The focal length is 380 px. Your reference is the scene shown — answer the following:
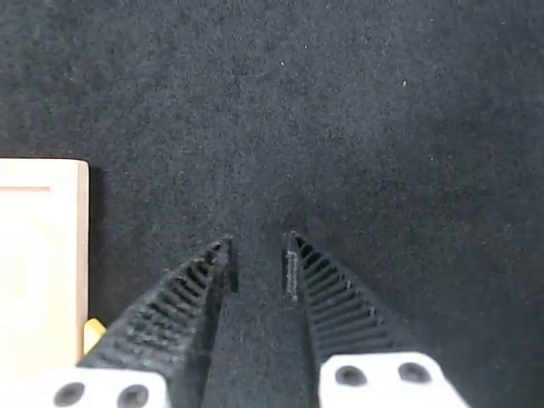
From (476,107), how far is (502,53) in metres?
0.024

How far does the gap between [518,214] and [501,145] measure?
28 millimetres

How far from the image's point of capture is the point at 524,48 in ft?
0.496

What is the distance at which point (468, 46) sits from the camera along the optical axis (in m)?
0.152

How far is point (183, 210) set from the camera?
153 millimetres

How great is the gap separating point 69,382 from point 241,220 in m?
0.088

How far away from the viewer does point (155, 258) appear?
153mm

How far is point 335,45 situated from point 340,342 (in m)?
0.114

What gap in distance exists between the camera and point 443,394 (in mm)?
73

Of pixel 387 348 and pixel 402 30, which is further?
pixel 402 30

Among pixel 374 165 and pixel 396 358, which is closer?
pixel 396 358

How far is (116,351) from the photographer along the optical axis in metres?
0.082

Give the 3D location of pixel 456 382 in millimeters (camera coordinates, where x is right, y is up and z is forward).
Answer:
(74, -72, 151)

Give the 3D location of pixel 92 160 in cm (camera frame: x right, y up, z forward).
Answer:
(-6.9, 1.5, 15.3)

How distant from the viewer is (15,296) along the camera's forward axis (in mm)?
152

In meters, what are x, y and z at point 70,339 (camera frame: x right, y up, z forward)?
(-0.077, -0.055, 0.151)

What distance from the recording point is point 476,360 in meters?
0.151

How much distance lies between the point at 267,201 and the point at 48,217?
8.6 cm

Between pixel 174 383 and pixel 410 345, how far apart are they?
0.050 m

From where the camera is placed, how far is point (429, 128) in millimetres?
152

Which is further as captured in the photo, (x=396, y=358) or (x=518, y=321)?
(x=518, y=321)
